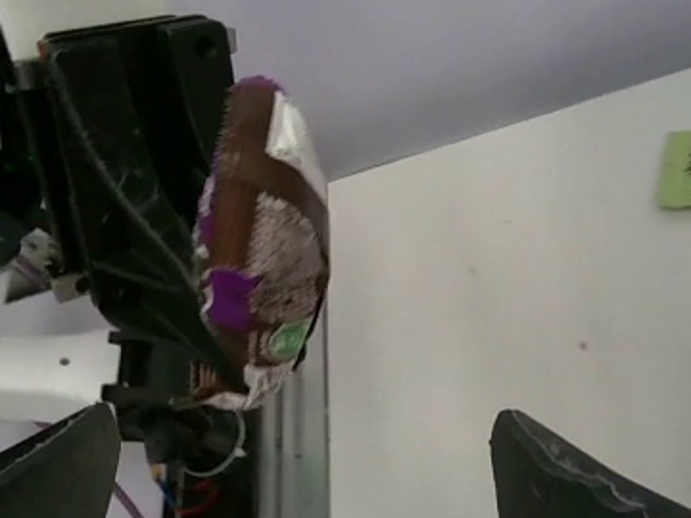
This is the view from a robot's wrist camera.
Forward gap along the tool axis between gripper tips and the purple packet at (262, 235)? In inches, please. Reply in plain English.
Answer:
Approximately 2.2in.
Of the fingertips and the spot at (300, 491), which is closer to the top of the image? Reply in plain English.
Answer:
The fingertips are closer to the top edge than the spot at (300, 491).
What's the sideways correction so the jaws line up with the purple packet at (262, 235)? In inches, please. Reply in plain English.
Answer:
That's 0.5in left.
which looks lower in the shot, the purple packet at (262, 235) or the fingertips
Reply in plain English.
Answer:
In the shot, the fingertips appear lower than the purple packet at (262, 235).
